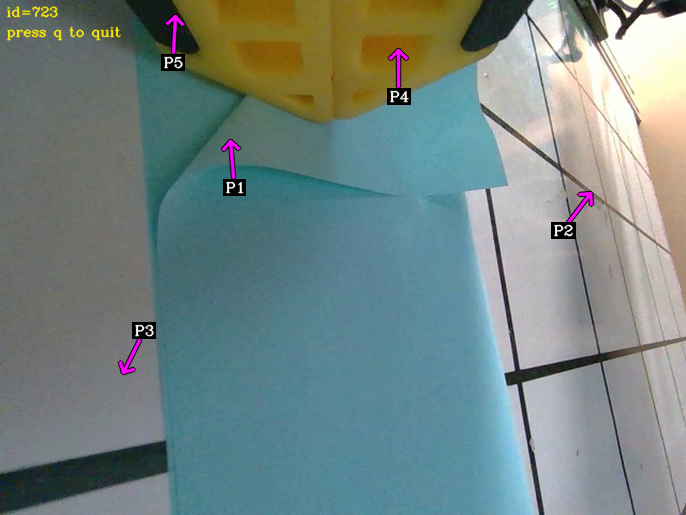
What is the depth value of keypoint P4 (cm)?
7.2 cm
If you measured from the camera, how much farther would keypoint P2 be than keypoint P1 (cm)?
19.8 cm
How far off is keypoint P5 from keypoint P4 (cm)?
3.6 cm
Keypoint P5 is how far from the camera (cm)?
5.5 cm
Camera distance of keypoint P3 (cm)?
5.4 cm
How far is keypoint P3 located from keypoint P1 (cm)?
4.1 cm
